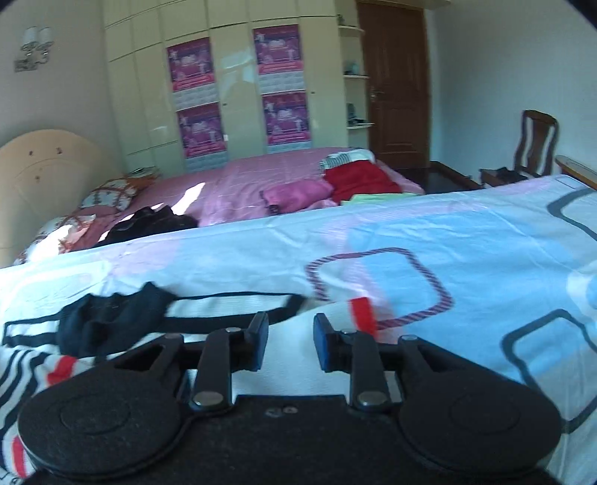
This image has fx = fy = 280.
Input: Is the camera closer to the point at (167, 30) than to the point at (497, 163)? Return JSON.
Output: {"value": true}
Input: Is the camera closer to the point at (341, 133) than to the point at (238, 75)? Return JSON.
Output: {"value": false}
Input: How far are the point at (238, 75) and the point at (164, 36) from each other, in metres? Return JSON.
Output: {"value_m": 0.79}
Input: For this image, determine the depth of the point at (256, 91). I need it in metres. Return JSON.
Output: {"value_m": 2.05}
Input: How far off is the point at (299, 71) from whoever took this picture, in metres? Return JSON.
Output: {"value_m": 1.99}
